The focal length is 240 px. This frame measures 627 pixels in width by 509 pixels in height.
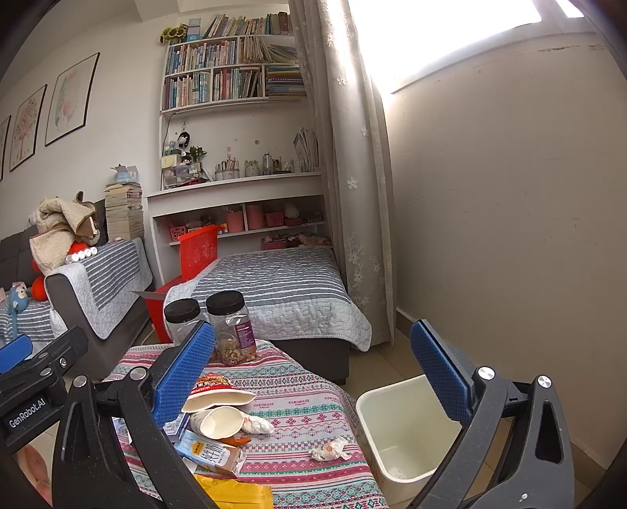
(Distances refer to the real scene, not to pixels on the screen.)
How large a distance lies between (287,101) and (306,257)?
1058mm

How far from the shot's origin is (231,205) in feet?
4.375

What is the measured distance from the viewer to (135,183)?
1.114 meters

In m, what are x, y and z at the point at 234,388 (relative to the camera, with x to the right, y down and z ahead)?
(-0.146, 0.246, 0.381)

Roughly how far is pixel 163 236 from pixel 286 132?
0.994 meters

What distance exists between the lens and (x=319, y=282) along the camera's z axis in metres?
0.699

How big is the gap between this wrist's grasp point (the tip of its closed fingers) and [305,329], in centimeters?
53.1

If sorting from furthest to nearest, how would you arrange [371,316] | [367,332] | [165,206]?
[165,206] → [371,316] → [367,332]

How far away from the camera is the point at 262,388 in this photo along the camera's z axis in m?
0.452

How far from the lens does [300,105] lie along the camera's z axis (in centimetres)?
140.1

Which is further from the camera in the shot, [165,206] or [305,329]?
[165,206]

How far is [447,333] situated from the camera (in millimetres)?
754

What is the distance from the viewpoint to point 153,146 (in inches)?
45.54

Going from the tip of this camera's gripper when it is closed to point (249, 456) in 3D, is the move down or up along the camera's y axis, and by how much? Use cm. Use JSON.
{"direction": "down", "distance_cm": 29.3}

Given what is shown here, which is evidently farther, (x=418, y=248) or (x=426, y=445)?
(x=418, y=248)

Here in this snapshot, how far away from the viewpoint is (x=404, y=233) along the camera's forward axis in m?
0.955

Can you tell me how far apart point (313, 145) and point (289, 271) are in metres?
0.872

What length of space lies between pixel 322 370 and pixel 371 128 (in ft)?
2.658

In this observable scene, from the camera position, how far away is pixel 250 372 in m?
0.495

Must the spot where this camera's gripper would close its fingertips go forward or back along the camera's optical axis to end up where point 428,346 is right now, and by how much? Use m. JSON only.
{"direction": "back", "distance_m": 0.040}

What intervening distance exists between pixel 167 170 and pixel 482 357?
1.701 metres

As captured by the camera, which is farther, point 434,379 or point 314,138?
point 314,138

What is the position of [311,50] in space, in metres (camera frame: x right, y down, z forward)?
(-0.010, -0.962, 0.826)

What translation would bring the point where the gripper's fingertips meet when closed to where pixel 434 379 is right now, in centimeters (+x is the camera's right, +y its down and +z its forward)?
(4.9, 1.5, -4.8)

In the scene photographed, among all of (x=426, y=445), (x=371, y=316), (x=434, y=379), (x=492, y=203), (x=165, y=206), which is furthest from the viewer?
(x=165, y=206)

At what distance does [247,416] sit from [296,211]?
3.880 ft

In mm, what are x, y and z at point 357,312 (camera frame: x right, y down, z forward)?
(125, 164, 677)
